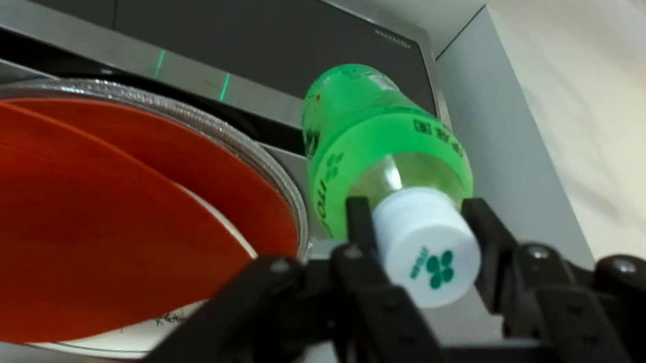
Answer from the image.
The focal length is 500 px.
nearest to cam (pixel 13,26|pixel 562,34): pixel 13,26
pixel 643,173 depth from viewpoint: 594 millimeters
closest between pixel 3,177 and pixel 585,278: pixel 585,278
closer to camera (pixel 497,287 vs pixel 123,205): pixel 497,287
3D distance between pixel 123,205 and pixel 497,287: 302 millimeters
est. distance pixel 3,177 to pixel 13,26: 110 millimeters
pixel 643,173 / pixel 585,278 distance: 569 millimeters
